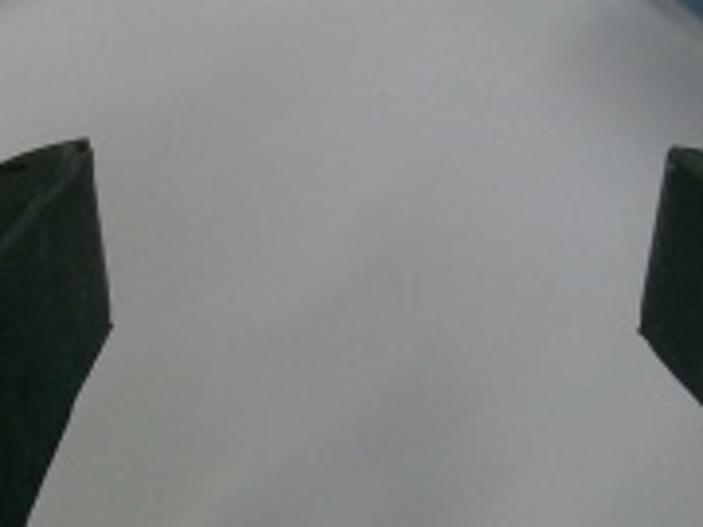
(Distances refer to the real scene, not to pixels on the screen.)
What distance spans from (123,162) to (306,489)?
8.7cm

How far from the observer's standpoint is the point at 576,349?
0.608 ft

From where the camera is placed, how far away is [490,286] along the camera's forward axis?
19.0 cm

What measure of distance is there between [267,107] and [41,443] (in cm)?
13.2

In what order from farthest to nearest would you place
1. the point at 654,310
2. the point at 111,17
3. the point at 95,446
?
the point at 111,17 > the point at 95,446 > the point at 654,310

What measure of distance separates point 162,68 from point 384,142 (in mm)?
59

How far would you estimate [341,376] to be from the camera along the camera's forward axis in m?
0.177

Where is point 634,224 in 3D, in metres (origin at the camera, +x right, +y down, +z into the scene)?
(0.066, -0.009, 0.202)

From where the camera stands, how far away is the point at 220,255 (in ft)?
0.616

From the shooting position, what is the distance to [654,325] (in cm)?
11.4

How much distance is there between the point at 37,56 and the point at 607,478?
0.542 ft

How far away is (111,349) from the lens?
0.175 m

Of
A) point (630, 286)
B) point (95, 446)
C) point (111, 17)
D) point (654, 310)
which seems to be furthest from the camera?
point (111, 17)

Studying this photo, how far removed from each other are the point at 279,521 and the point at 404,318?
0.164 feet

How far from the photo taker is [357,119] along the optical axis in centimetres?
20.9

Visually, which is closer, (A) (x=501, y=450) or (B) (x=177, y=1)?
(A) (x=501, y=450)

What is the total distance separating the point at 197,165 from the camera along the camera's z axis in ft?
0.650

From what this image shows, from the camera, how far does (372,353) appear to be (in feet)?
0.591

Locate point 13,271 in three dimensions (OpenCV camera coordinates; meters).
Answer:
(-0.033, 0.001, 0.082)

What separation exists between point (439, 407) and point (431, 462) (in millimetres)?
11

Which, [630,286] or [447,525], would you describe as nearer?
[447,525]

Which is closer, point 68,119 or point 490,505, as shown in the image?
point 490,505

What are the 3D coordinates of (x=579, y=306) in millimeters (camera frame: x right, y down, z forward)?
(50, 9, 190)
